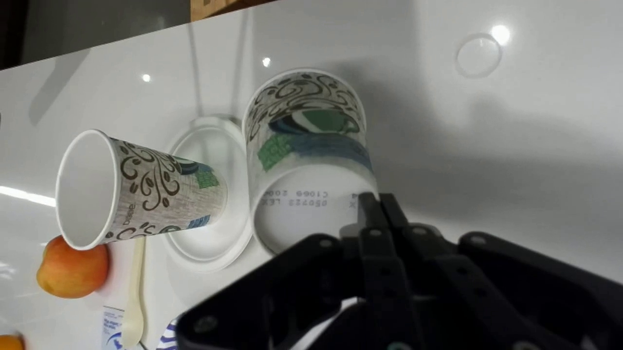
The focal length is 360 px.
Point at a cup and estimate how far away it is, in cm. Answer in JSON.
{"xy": [137, 192], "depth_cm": 25.8}
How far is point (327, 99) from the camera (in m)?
0.195
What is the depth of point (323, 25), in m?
0.300
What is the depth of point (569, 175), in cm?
20.3
